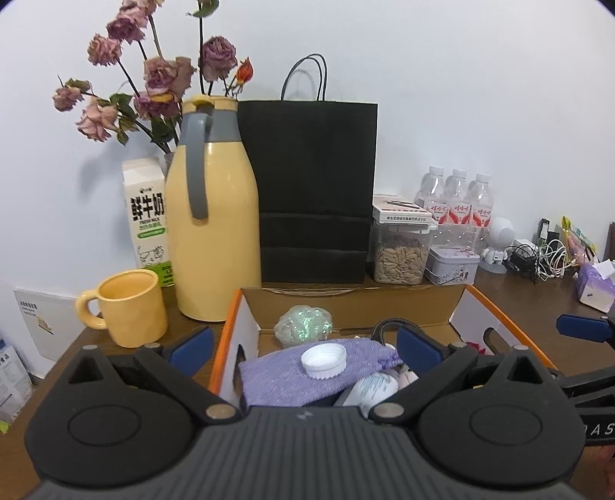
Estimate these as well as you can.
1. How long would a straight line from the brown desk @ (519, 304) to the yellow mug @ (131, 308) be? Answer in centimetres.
Roughly 65.7 centimetres
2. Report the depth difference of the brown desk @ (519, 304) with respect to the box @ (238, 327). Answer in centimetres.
Roughly 15.0 centimetres
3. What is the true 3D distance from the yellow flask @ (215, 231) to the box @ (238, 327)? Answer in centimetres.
Roughly 12.8 centimetres
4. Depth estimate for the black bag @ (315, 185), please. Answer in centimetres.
Roughly 47.8 centimetres
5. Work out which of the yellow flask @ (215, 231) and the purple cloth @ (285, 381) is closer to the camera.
The purple cloth
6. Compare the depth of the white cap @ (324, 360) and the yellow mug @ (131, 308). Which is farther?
The yellow mug
